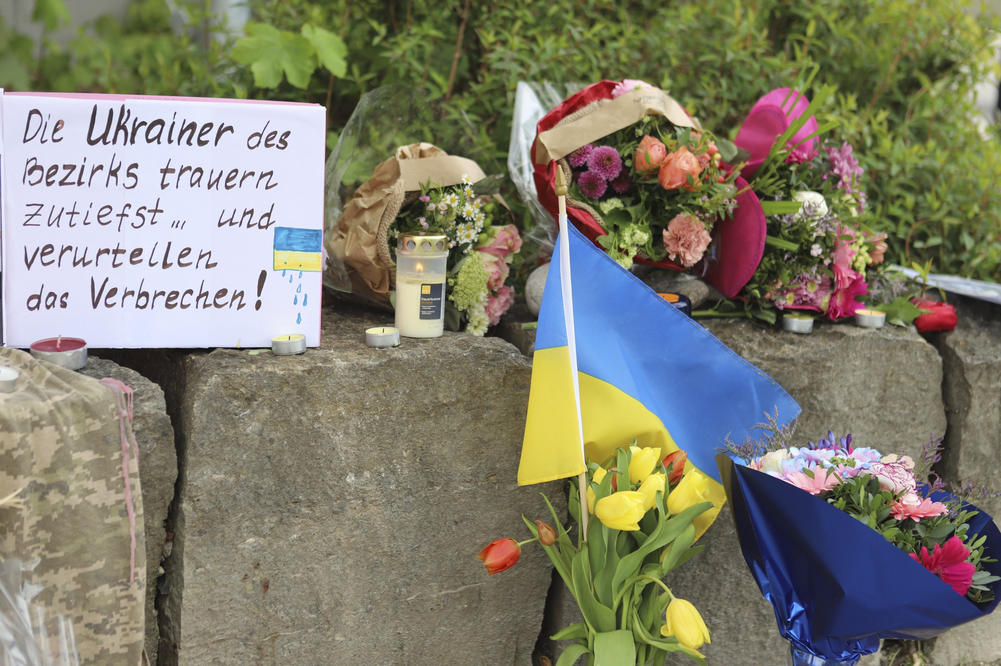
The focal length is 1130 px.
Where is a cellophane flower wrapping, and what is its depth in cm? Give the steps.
Pixel: (419, 210)
Edges: (361, 98), (486, 330)
Span in pixels = √((486 − 361)² + (330 − 98)²) = 264 px
Real span ≈ 32.4 cm
Depth = focal length × real span ÷ span in pixels = 1130 × 32.4 ÷ 264 = 138.7 cm
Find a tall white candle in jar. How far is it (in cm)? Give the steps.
Pixel: (420, 285)
Edges: (419, 337), (423, 235)
Span in pixels = √((423 − 419)² + (337 − 235)²) = 102 px
Real span ≈ 11.6 cm
Depth = focal length × real span ÷ span in pixels = 1130 × 11.6 ÷ 102 = 128.5 cm
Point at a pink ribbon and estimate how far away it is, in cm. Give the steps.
Pixel: (125, 441)
Edges: (119, 381), (133, 581)
Span in pixels = √((133 − 119)² + (581 − 381)²) = 200 px
Real span ≈ 19.4 cm
Depth = focal length × real span ÷ span in pixels = 1130 × 19.4 ÷ 200 = 109.6 cm
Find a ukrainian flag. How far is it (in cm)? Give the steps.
Pixel: (632, 375)
Edges: (539, 327), (746, 435)
Span in pixels = √((746 − 539)² + (435 − 327)²) = 233 px
Real span ≈ 25.3 cm
Depth = focal length × real span ÷ span in pixels = 1130 × 25.3 ÷ 233 = 122.7 cm
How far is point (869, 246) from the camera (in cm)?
150.2
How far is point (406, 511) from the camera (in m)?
1.271
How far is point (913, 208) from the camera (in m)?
1.743
